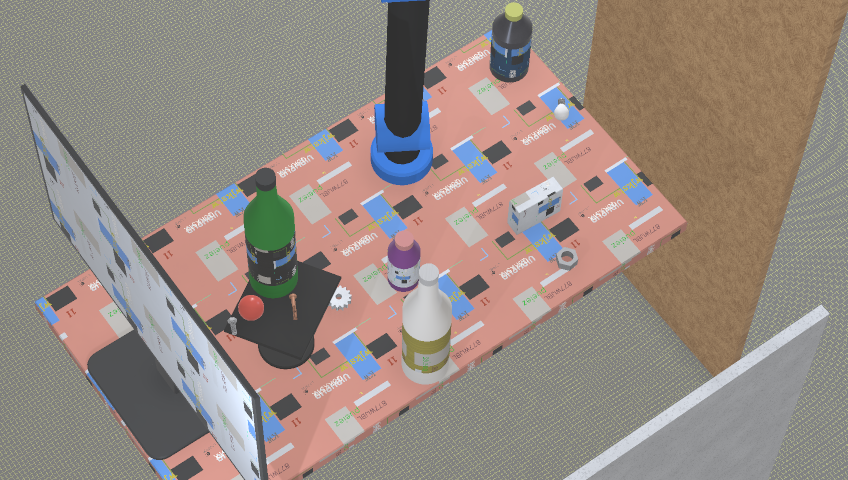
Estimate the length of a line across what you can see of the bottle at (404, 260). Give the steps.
True size ≈ 5.1 cm
Endpoints: (387, 260), (419, 261)
Size in the image = √((419 - 387)² + (261 - 260)²) = 32 px
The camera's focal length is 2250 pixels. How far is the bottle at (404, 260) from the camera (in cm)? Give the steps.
Distance from the camera = focal length × true size / size in the image = 2250 × 5.1 / 32 = 358.6 cm
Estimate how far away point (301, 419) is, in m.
3.55
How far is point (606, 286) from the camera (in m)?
4.70
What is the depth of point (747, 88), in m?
3.82
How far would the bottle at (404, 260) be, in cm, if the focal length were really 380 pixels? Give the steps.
Distance from the camera = focal length × true size / size in the image = 380 × 5.1 / 32 = 60.6 cm
